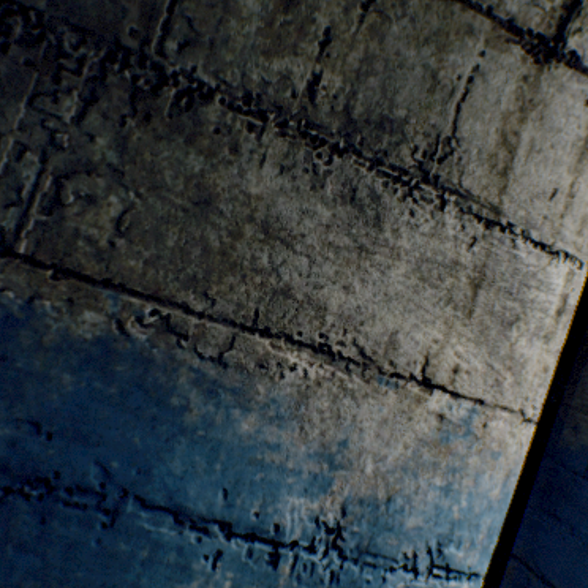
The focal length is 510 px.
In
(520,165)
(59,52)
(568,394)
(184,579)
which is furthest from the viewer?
(568,394)

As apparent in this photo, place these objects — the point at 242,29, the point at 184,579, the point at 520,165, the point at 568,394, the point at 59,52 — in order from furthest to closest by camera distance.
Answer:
the point at 568,394
the point at 520,165
the point at 184,579
the point at 242,29
the point at 59,52

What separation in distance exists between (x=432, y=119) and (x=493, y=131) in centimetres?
13

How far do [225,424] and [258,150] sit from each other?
1.50 feet

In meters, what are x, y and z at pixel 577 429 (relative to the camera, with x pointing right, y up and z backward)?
(1.66, -0.79, -3.05)

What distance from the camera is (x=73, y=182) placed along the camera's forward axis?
75cm

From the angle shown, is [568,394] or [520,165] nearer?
[520,165]

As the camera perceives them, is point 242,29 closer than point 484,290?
Yes

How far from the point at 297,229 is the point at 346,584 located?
653 mm

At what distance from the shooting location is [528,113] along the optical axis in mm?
954

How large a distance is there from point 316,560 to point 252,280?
1.70ft

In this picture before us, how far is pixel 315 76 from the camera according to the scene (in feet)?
2.75

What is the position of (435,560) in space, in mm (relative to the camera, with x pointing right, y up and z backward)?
(270, -510, -995)

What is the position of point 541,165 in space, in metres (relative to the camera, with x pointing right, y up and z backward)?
(0.47, 0.25, -0.98)

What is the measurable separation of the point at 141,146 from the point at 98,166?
72 mm

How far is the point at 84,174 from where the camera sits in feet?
2.47

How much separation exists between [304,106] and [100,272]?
43 cm

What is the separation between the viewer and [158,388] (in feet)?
2.67

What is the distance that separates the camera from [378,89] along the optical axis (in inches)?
34.3

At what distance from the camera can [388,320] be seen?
3.02 ft

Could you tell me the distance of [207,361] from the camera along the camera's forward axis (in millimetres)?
833

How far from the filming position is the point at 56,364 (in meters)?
0.77

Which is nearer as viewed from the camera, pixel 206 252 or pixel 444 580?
pixel 206 252
